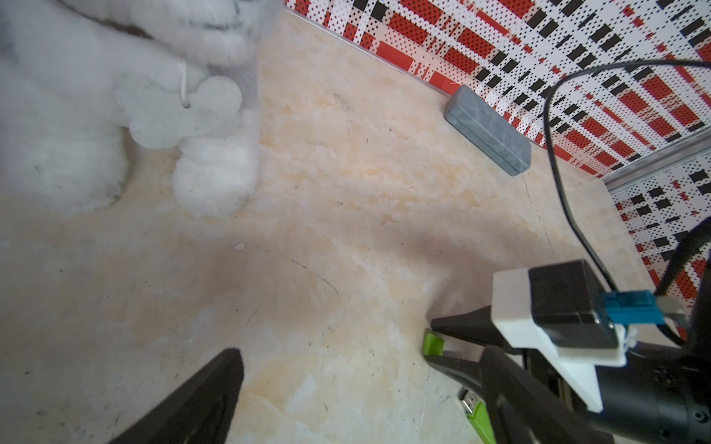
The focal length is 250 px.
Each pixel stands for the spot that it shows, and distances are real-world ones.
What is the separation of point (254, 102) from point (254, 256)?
0.106 metres

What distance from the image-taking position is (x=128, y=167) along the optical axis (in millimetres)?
182

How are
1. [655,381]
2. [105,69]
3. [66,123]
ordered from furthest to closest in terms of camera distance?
[655,381], [66,123], [105,69]

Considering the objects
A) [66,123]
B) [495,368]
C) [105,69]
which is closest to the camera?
[495,368]

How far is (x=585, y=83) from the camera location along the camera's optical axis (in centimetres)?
47.4

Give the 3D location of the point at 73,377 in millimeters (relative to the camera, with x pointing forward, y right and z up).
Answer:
(133, -153, -79)

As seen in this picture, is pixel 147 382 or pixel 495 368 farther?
pixel 147 382

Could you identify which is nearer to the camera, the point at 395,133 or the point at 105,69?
the point at 105,69

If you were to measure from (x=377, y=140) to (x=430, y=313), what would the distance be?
0.652ft

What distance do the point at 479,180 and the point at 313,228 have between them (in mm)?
280

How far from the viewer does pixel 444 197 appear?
13.00 inches

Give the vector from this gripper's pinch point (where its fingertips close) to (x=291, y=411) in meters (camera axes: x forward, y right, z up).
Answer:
(0.074, -0.046, -0.072)

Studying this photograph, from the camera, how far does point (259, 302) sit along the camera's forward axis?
0.186m

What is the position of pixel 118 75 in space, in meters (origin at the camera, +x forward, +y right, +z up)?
(0.108, -0.105, 0.059)

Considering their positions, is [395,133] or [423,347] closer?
[423,347]

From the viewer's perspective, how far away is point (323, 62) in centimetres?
32.9

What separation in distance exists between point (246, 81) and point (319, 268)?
139mm

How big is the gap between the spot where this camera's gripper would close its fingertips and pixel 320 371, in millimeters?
111

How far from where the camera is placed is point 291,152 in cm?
25.1

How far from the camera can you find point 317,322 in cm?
19.9

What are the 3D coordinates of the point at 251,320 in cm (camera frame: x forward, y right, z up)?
(18.0, -7.8, -6.8)

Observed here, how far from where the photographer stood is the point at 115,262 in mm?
159

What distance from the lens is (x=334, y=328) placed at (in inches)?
7.99

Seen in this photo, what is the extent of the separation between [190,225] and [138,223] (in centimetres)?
3.0

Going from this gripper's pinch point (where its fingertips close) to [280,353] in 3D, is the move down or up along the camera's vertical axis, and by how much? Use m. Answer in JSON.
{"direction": "down", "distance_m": 0.040}

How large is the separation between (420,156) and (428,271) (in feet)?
0.498

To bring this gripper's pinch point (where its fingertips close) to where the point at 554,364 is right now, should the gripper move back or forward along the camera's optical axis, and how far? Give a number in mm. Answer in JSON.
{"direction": "forward", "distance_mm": 38}
